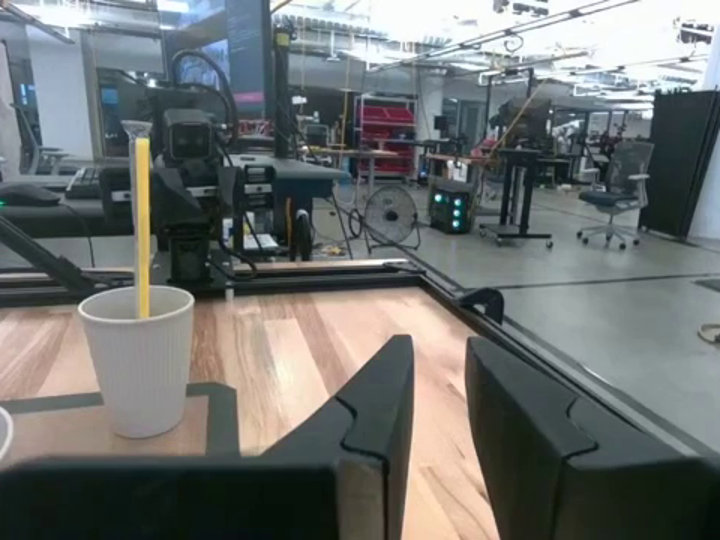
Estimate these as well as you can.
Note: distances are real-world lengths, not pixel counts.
**I want to know how far pixel (117, 44) is from pixel (504, 432). Reply in plain English.**
Straight-line distance, pixel (117, 44) to pixel (504, 432): 5.95 m.

**I want to know how far pixel (360, 240) is from pixel (368, 230). Reply in plain English.**
Straight-line distance, pixel (360, 240) to pixel (368, 230): 0.21 m.

**I want to know how far pixel (155, 186) is from pixel (579, 327). Reply in plain English.**
Straight-line distance, pixel (155, 186) to pixel (579, 327): 3.03 m.

**between pixel (117, 44) and pixel (183, 32) which is further from camera
Reply in plain English.**
Between pixel (183, 32) and pixel (117, 44), the one that lies farther from the camera is pixel (117, 44).

